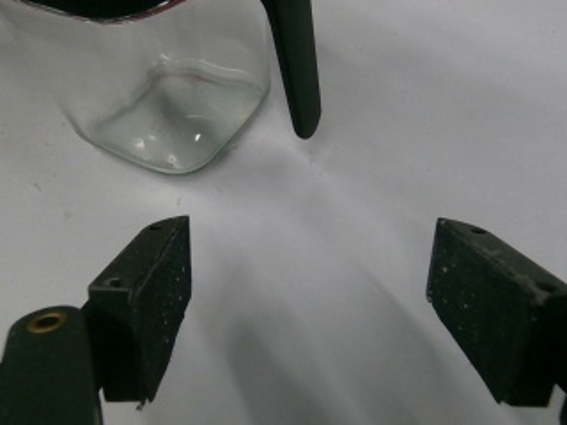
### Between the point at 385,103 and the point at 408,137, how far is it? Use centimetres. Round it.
My estimate is 2 centimetres.

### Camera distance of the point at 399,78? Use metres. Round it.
Close to 0.18 metres.

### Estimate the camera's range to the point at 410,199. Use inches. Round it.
About 6 inches.

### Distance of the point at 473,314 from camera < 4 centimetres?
no

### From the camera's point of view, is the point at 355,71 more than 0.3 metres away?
no

